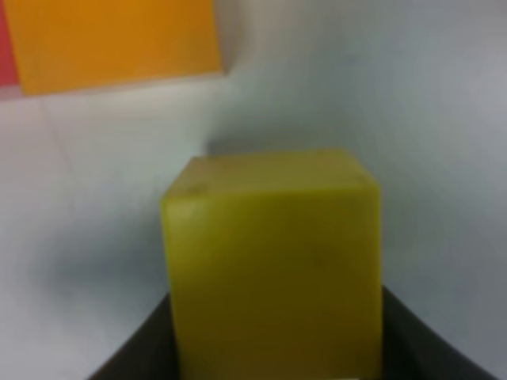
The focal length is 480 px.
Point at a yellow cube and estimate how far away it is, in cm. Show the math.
Pixel: (273, 262)
Edge pixels: (168, 266), (380, 263)
Span in pixels = √((380 - 168)² + (266 - 263)²) = 212 px
Actual span ≈ 3.9 cm
Distance = focal length · actual span / span in pixels = 480 · 3.9 / 212 = 8.8 cm
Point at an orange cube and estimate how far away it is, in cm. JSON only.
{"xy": [120, 40], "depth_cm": 9.9}
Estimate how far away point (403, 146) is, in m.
0.14
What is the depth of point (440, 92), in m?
0.14
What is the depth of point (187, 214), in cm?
8.7
